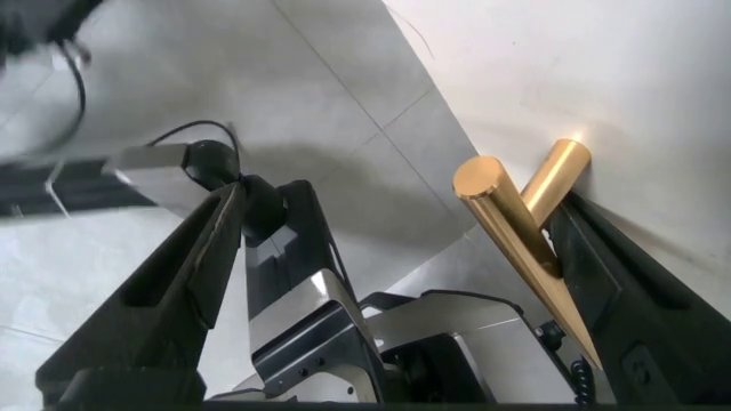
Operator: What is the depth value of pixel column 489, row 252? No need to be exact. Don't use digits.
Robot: Eighty-eight centimetres
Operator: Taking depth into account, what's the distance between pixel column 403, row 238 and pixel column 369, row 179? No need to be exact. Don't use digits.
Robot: Twenty centimetres
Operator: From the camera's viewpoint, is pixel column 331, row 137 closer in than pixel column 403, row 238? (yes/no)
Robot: Yes
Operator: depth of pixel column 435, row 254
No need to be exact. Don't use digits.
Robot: Ninety-five centimetres
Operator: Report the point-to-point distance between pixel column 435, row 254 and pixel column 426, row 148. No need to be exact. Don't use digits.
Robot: Thirty-two centimetres
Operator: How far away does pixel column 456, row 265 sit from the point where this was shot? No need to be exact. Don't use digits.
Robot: Ninety-two centimetres
